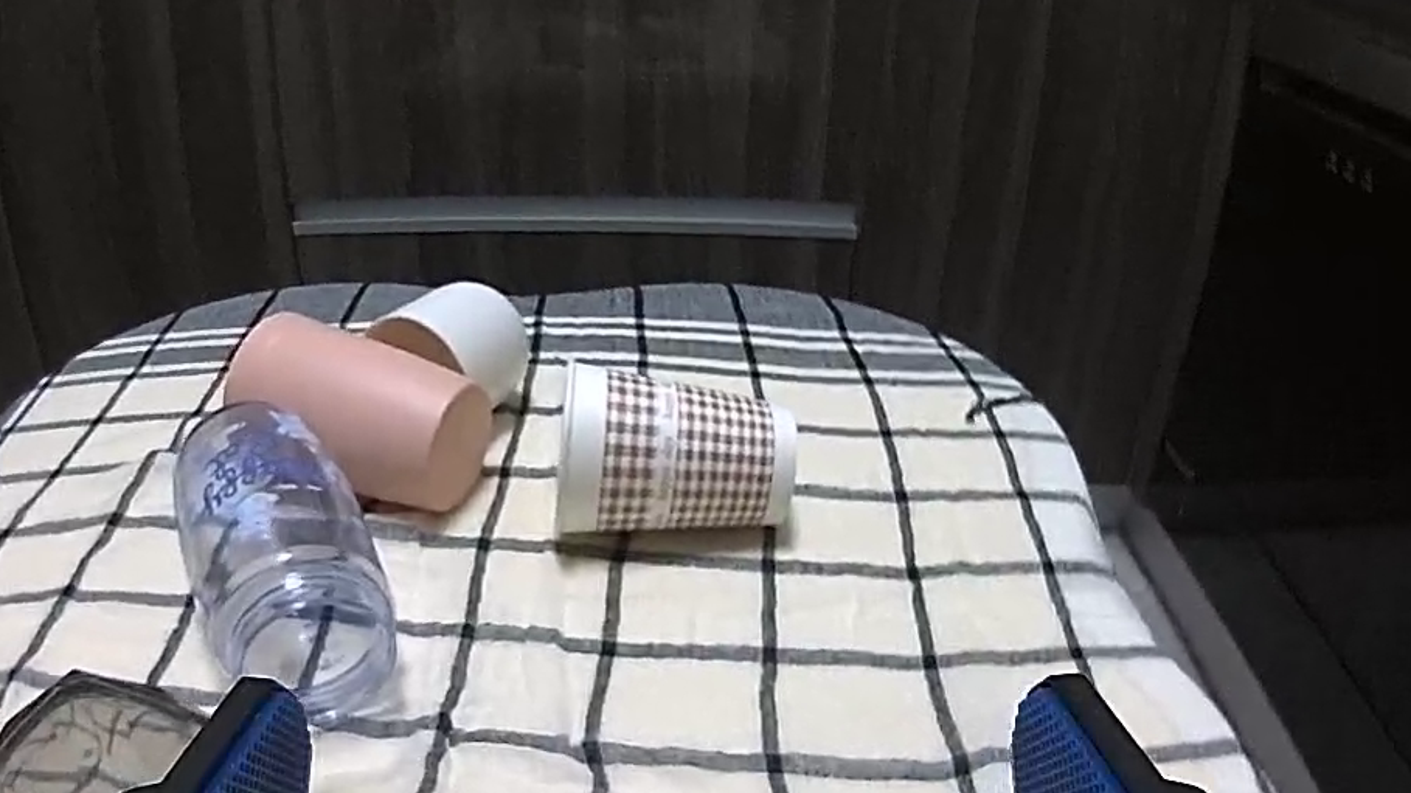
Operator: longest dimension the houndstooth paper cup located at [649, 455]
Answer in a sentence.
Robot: I make the houndstooth paper cup located at [649, 455] about 3.5 inches.
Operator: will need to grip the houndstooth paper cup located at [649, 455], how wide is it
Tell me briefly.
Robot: About 2.2 inches.
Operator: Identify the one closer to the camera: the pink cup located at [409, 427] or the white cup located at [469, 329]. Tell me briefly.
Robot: Looks like the pink cup.
